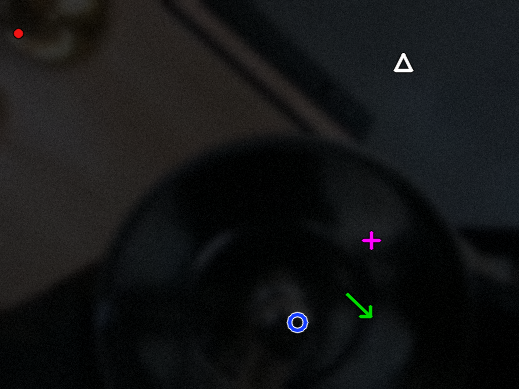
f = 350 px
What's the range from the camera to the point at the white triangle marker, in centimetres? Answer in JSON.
{"answer_cm": 128.9}

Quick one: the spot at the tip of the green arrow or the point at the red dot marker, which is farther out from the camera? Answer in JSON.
{"answer": "point at the red dot marker"}

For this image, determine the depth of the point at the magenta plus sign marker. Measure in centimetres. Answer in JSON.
{"answer_cm": 7.4}

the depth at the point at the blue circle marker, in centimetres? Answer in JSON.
{"answer_cm": 6.5}

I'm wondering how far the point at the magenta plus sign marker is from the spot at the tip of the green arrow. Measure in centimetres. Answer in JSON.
{"answer_cm": 1.7}

